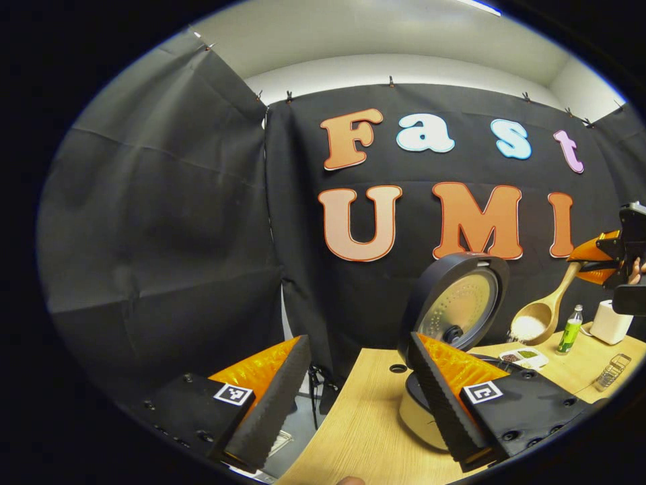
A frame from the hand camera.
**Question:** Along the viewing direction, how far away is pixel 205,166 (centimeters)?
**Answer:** 57.5

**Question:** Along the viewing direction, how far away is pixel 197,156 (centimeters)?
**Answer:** 53.6

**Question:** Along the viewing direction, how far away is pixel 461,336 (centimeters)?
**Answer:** 33.2

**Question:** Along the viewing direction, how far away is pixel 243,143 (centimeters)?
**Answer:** 77.8

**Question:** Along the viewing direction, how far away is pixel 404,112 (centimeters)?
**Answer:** 72.2

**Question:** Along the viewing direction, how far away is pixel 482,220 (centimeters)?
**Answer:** 60.3

